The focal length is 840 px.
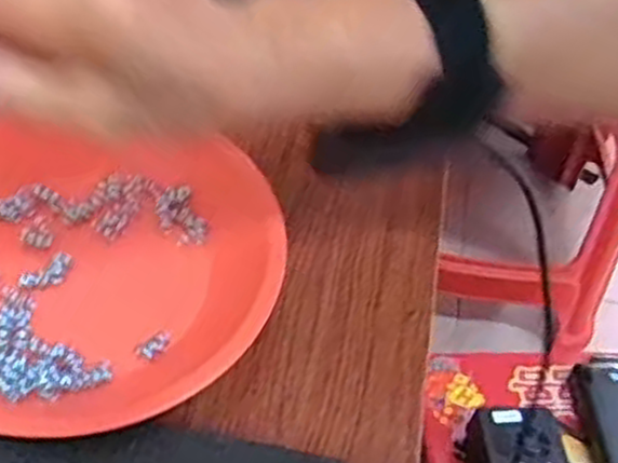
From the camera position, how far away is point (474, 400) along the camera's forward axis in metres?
0.832

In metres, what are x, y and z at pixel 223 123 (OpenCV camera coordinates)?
(-0.030, -0.037, 0.290)

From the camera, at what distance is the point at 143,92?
10.74 inches

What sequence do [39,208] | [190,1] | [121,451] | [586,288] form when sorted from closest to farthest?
[190,1], [121,451], [39,208], [586,288]

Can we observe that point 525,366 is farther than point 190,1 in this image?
Yes

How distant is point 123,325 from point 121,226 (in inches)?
2.35

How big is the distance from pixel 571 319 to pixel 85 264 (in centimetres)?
72.9

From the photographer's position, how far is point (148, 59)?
0.881ft

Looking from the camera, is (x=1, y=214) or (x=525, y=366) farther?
(x=525, y=366)

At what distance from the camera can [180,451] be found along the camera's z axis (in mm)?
351

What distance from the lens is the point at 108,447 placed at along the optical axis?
0.349 m

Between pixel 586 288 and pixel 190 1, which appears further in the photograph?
pixel 586 288

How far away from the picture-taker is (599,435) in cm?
81.1

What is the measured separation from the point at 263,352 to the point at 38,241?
12.6cm

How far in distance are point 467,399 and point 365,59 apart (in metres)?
0.591

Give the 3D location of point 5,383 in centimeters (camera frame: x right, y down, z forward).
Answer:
(-13.1, 6.6, 35.8)

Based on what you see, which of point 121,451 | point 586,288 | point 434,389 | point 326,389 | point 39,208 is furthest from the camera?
point 586,288

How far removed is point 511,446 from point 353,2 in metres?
0.543

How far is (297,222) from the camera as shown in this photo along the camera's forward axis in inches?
17.96

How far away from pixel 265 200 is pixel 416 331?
9.8 cm

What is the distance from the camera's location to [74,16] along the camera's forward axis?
0.254m

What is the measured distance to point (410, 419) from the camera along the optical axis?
381mm

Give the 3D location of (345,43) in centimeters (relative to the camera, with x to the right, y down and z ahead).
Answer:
(1.3, -6.7, 30.3)
